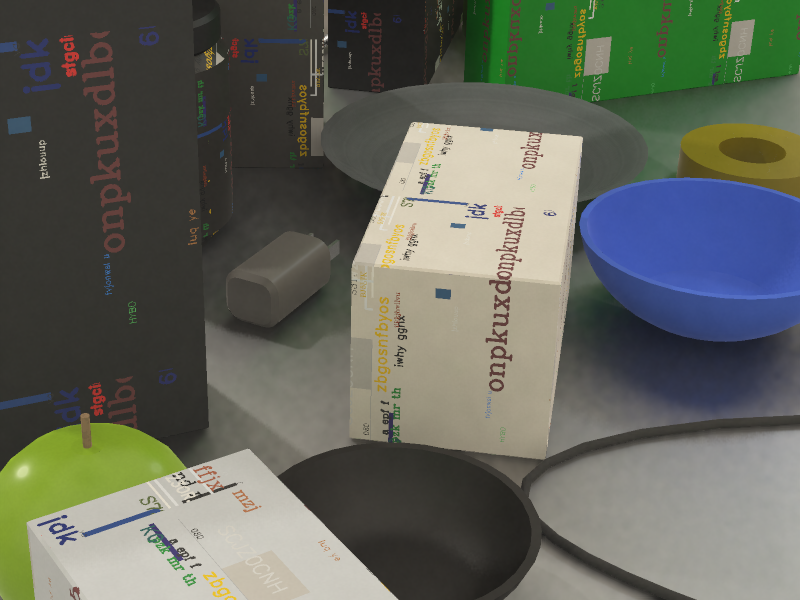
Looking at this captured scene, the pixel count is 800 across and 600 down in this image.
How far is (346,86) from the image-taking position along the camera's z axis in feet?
2.747

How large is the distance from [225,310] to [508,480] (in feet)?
0.602

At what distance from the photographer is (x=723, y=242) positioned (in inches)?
25.76

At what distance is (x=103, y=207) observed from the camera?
1.589 feet

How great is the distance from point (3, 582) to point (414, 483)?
0.134 metres

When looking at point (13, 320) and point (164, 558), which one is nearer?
point (164, 558)

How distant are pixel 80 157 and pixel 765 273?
0.306 meters

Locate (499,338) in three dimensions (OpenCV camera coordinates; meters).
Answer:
(0.033, 0.013, 0.508)

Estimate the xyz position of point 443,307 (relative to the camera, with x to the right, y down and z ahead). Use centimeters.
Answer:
(1.4, 0.2, 50.6)

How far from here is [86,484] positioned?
1.361 feet

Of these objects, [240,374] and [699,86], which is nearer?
[240,374]

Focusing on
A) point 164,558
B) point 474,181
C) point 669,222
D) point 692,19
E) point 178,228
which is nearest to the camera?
point 164,558

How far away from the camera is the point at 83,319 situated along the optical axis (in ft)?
1.639

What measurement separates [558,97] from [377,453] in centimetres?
33.9

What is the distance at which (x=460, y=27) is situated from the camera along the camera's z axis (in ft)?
3.077

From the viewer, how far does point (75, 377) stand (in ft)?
1.667

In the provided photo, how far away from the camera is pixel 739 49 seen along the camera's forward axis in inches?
33.64
